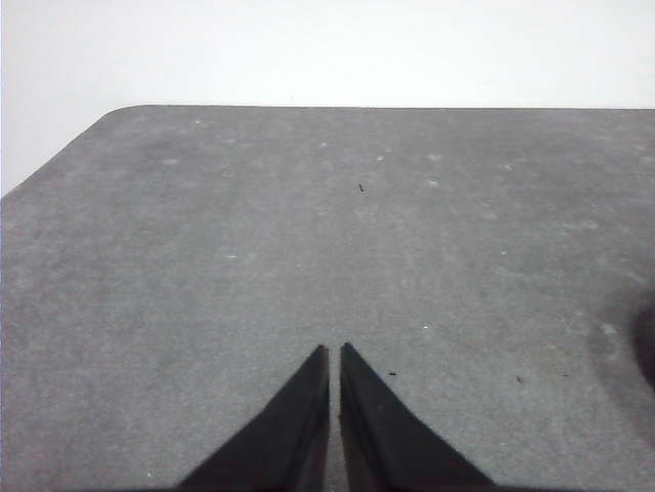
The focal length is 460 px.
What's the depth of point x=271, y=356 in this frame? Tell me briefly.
Point x=271, y=356 sits 28.1 centimeters from the camera.

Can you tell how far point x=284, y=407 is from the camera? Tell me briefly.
Relative to the camera, point x=284, y=407 sits at a depth of 8.9 centimeters.

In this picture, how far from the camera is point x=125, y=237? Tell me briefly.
Point x=125, y=237 is at a depth of 39.1 centimeters.

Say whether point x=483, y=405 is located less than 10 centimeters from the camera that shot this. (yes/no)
No

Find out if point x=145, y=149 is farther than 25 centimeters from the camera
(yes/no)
Yes

